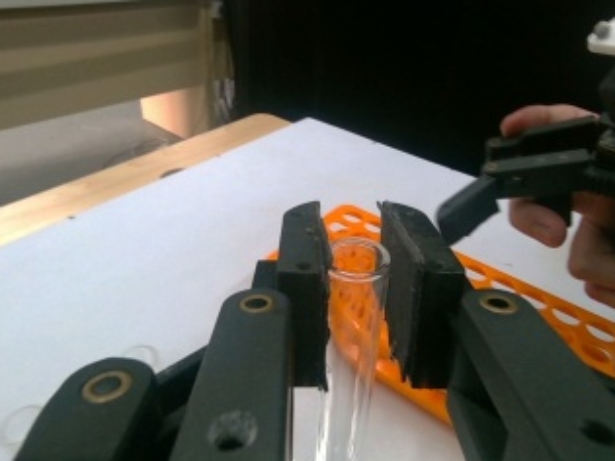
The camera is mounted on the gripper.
which farther the spot at pixel x=485, y=434 or the spot at pixel x=131, y=94:
The spot at pixel x=131, y=94
which farther the spot at pixel x=526, y=53 or the spot at pixel x=196, y=161:
The spot at pixel x=526, y=53
which farther the spot at pixel x=145, y=174 or the spot at pixel x=59, y=86:
The spot at pixel x=59, y=86
